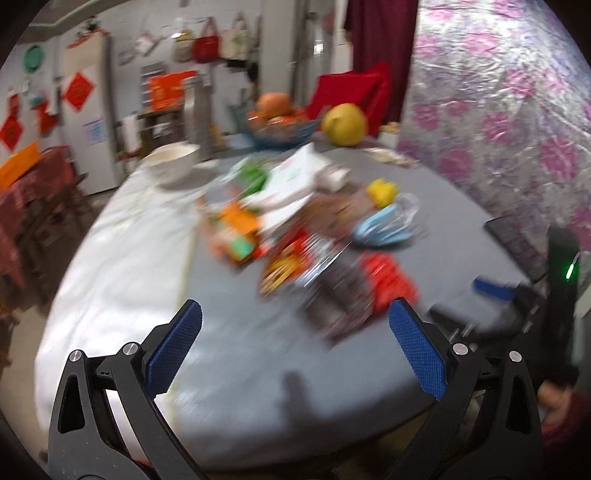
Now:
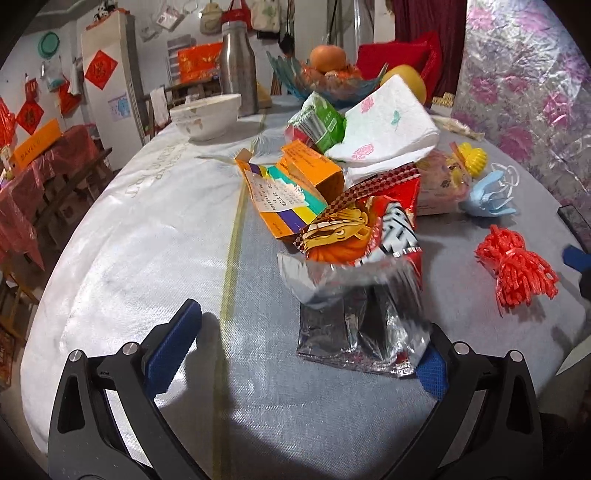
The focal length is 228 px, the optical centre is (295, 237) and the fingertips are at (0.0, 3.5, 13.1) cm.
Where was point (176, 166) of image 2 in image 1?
[149, 210]
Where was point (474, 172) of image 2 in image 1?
[385, 203]
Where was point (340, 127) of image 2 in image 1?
[261, 182]
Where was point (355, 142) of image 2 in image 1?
[267, 197]
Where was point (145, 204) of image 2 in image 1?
[127, 241]
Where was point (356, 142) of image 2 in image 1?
[267, 197]
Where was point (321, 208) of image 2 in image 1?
[245, 248]
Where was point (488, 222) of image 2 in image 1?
[386, 248]
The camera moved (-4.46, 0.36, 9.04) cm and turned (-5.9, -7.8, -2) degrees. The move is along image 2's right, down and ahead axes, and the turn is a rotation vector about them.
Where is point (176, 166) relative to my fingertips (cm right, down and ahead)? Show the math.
In image 1: (149, 210)
Lens distortion: too large to triangulate
Depth ≈ 24.3 cm
Right of the camera ≈ -14.7 cm
Down from the camera ≈ -8.7 cm
From the fingertips = (right, down, depth) - fingertips = (-14.7, -8.7, 24.3) - (0.0, 3.5, 13.1) = (-14.7, -12.2, 11.2) cm
Between the fingers? no
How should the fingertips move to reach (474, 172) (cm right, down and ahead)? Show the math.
In image 1: (385, 203)
Lens distortion: too large to triangulate
Depth ≈ 21.4 cm
Right of the camera ≈ 22.7 cm
Down from the camera ≈ -8.2 cm
From the fingertips = (right, down, depth) - fingertips = (22.7, -8.2, 21.4) - (0.0, 3.5, 13.1) = (22.7, -11.7, 8.3) cm
Between the fingers? no
